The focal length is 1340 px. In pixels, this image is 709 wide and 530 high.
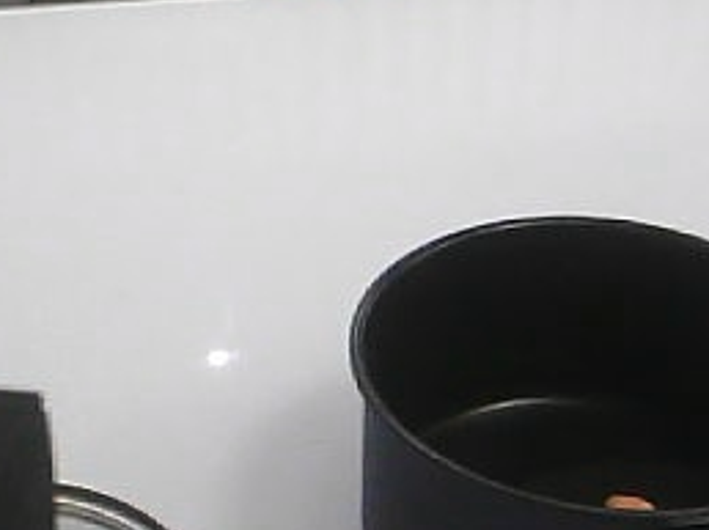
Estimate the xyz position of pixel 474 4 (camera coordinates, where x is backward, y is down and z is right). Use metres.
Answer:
(-0.952, -0.187, 0.085)

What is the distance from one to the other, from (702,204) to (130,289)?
0.992ft

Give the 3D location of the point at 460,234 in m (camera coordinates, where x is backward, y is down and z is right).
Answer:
(-0.509, -0.011, 0.040)

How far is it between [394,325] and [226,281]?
0.556ft

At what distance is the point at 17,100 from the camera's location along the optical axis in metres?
0.808

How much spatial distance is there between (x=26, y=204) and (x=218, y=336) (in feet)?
0.525

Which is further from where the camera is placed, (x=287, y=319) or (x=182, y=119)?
(x=182, y=119)

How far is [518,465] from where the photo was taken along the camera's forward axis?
0.529m

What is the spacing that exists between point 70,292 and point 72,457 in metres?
0.119

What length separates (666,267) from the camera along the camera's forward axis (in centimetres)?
51.0

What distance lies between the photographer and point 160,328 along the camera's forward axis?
2.004 ft

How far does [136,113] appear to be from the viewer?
796mm

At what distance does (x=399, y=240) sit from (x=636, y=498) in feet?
0.700

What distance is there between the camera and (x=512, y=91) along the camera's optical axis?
82.9cm

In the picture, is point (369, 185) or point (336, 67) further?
point (336, 67)

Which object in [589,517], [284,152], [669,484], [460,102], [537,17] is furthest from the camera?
[537,17]

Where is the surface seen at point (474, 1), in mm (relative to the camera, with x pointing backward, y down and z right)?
(-958, -190, 86)

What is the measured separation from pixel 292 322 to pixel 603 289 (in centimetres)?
15.5

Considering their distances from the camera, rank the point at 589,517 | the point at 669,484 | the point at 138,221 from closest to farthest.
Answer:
the point at 589,517 → the point at 669,484 → the point at 138,221

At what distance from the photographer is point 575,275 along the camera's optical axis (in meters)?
0.525

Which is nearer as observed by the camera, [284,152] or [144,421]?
[144,421]

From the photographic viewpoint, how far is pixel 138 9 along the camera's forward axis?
3.076 feet

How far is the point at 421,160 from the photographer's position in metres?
0.751
